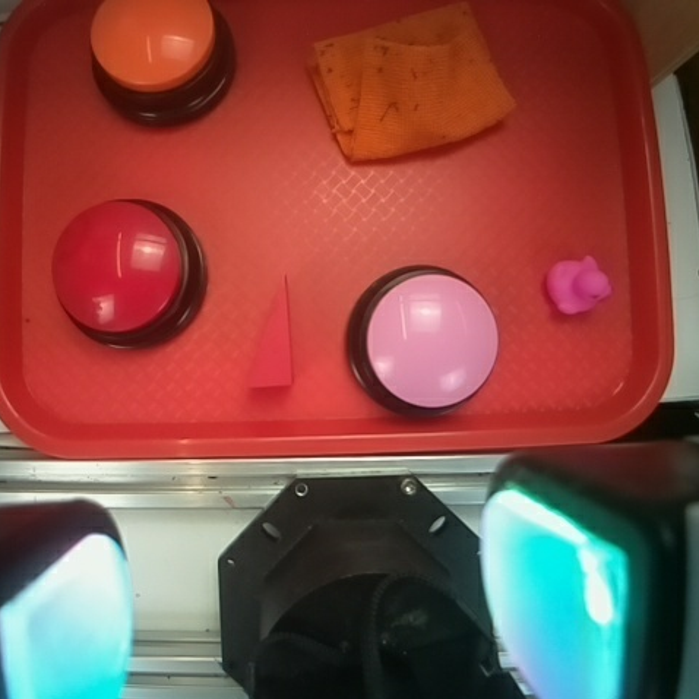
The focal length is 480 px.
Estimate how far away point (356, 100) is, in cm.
27.7
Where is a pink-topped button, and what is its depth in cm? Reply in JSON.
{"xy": [430, 338], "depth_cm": 24.8}
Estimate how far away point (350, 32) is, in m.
0.285
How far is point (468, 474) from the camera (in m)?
0.270
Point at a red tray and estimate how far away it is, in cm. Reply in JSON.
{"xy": [603, 395], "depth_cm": 28.0}
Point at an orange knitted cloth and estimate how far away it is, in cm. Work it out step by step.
Pixel: (407, 81)
Endpoints: (324, 110), (491, 62)
Size in pixels = √((491 − 324)² + (110 − 62)²) = 174 px
True size ≈ 10.3 cm
Distance = focal length × true size ÷ size in pixels = 480 × 10.3 ÷ 174 = 28.4 cm
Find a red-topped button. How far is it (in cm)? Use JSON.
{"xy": [129, 271], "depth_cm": 25.0}
